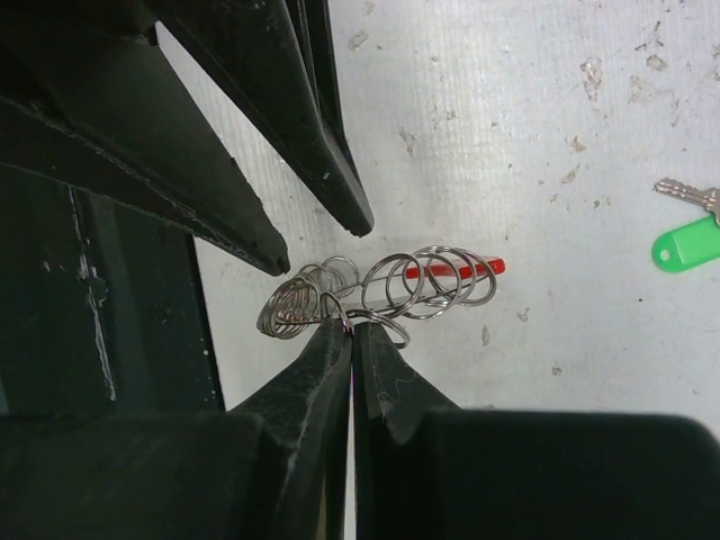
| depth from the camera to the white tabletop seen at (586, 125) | 253 mm |
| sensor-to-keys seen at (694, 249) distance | 255 mm |
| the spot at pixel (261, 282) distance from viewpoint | 279 mm |
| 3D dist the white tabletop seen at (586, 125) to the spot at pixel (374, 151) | 112 mm |
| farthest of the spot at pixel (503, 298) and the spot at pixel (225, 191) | the spot at pixel (503, 298) |
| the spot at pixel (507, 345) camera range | 273 mm |
